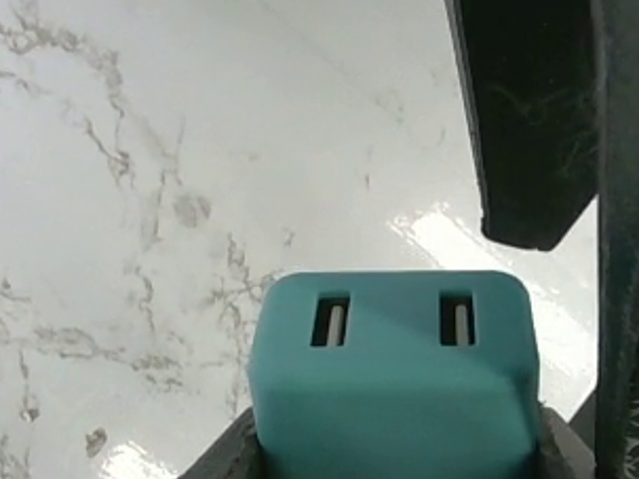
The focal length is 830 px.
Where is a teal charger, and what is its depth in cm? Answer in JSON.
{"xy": [391, 414], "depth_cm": 11.2}
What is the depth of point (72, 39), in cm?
30.3
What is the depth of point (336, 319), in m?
0.12
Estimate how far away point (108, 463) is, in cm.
30.5
